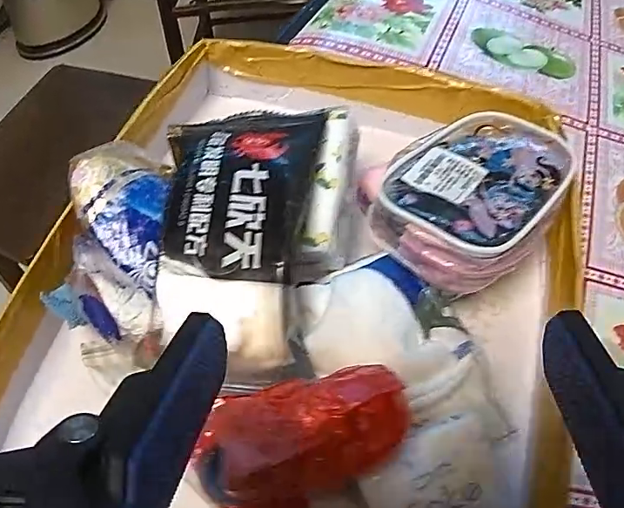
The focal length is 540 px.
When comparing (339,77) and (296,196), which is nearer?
(296,196)

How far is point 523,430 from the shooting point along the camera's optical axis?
21.4 centimetres

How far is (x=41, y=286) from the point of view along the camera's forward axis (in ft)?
0.741

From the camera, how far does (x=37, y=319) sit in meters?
0.227

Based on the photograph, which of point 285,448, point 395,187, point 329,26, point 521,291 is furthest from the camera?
point 329,26

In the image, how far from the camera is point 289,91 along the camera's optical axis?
32.4 cm

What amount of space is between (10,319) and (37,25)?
6.169ft

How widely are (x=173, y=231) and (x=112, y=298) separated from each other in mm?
37

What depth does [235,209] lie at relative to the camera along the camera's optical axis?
0.201m

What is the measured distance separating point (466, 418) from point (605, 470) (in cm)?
11.1

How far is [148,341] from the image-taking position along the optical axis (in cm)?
19.3

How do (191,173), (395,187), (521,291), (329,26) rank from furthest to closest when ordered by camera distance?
(329,26), (521,291), (395,187), (191,173)

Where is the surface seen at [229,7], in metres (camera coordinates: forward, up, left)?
(1.187, 0.583, 0.213)

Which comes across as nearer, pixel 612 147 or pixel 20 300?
pixel 20 300

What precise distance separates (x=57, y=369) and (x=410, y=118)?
0.240 metres

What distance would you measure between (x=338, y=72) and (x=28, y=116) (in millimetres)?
706

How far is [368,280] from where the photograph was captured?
0.210 meters

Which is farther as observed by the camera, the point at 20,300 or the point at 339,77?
the point at 339,77

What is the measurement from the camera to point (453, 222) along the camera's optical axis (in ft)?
0.702

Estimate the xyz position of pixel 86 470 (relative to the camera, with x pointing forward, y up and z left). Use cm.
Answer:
(7.5, -3.5, 3.6)

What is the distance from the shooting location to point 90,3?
174.1cm

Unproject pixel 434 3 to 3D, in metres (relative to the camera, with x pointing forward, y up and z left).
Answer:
(0.402, 0.207, -0.099)

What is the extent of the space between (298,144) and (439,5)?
261 millimetres
